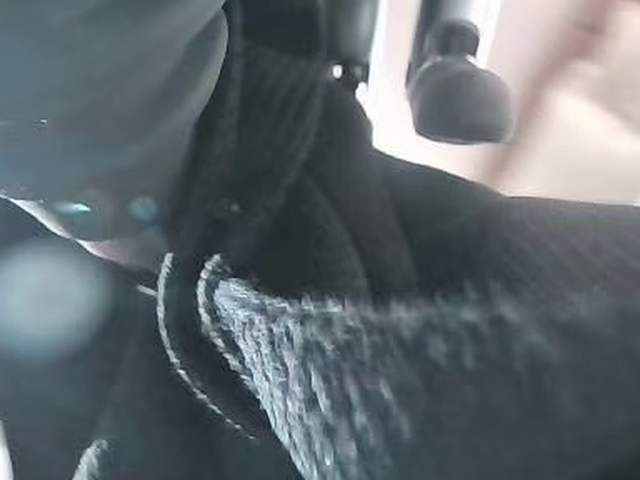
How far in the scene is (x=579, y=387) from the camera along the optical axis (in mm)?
53

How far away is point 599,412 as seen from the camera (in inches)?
2.06

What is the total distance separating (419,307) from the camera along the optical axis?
0.220ft

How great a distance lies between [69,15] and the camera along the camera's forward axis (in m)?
0.08

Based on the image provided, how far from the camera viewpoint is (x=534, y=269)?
0.08m

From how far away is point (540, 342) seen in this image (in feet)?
0.18

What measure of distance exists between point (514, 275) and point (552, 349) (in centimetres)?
2.6

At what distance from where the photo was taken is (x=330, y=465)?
6.3cm

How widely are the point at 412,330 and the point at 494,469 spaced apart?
0.01 metres

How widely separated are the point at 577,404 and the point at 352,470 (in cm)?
2.4

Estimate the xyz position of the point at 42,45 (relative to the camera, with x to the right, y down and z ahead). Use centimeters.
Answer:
(-4.3, -3.0, 7.7)

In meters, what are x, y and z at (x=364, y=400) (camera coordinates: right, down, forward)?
(0.005, 0.018, 0.060)

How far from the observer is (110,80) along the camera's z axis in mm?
83

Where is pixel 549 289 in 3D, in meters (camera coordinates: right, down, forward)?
(0.029, 0.006, 0.072)

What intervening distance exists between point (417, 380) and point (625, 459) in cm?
1.9

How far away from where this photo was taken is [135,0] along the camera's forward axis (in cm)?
9.0
